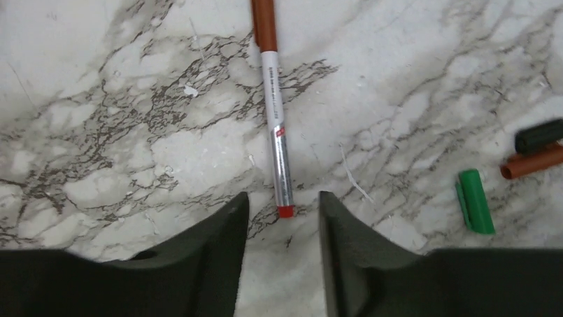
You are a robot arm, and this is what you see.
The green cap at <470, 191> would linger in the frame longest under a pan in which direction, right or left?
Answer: right
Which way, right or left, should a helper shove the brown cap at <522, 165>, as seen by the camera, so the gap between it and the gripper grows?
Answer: right
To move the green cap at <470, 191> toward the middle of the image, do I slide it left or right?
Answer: left
